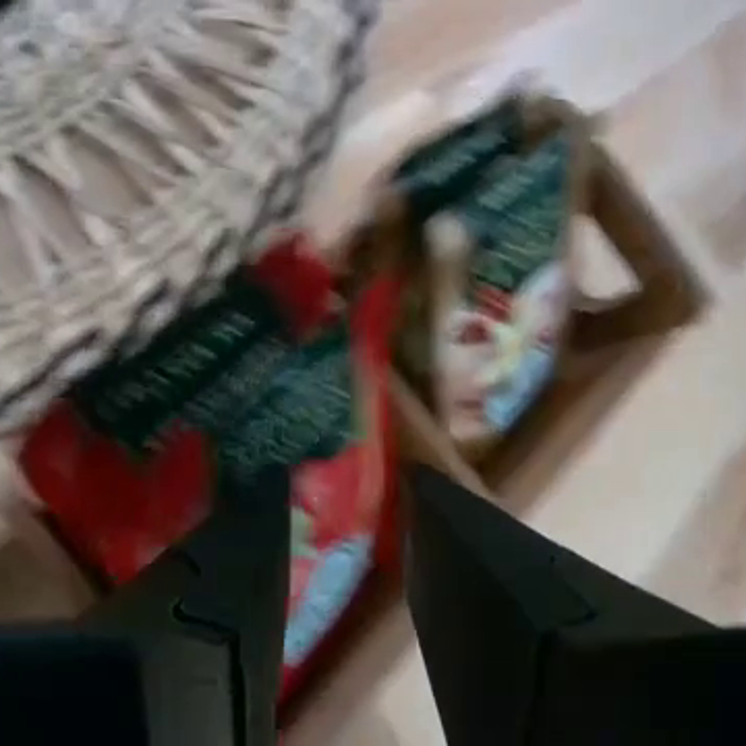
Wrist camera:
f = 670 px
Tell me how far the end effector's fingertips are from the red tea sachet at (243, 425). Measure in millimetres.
23 millimetres
